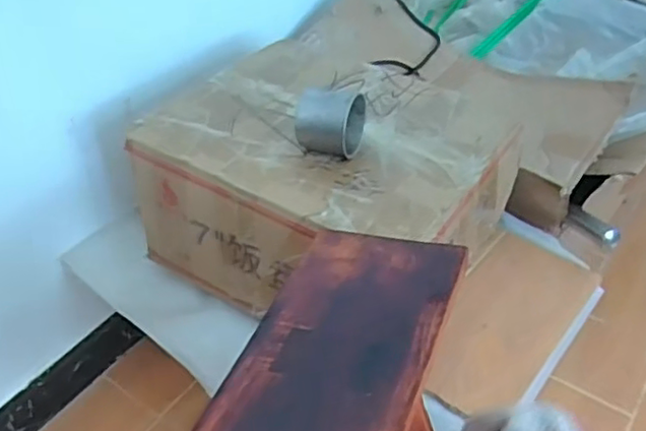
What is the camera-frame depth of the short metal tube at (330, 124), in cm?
68.8
